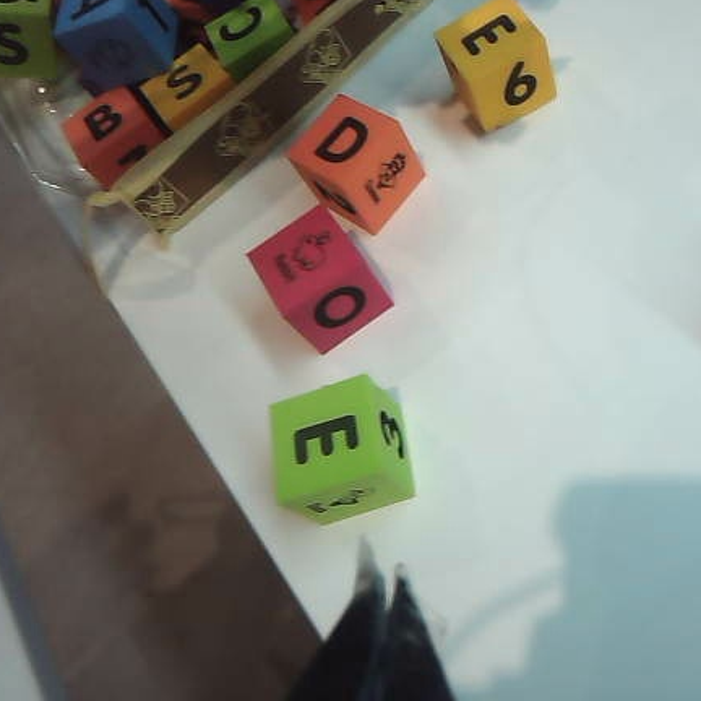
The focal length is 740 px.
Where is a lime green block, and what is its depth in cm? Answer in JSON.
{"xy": [339, 434], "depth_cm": 33.9}
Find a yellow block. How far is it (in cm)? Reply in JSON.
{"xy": [495, 51], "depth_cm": 42.3}
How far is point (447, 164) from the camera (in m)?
0.46
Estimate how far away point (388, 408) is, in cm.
37.0
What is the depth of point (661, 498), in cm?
33.7
